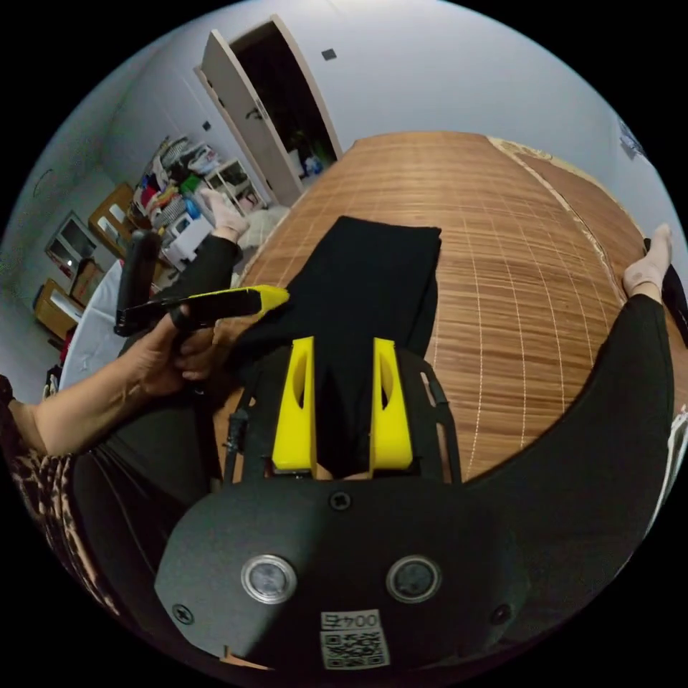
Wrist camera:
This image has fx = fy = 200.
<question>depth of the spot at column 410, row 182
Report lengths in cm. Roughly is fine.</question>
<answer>Estimated at 39 cm.</answer>
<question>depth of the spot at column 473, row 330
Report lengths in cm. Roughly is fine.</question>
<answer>Estimated at 21 cm.</answer>
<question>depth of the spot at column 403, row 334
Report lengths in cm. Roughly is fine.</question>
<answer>Estimated at 22 cm.</answer>
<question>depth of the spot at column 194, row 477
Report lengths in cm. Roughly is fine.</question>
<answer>Estimated at 18 cm.</answer>
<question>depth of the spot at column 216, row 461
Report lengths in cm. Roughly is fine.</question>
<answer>Estimated at 23 cm.</answer>
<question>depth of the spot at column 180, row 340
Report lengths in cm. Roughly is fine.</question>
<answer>Estimated at 17 cm.</answer>
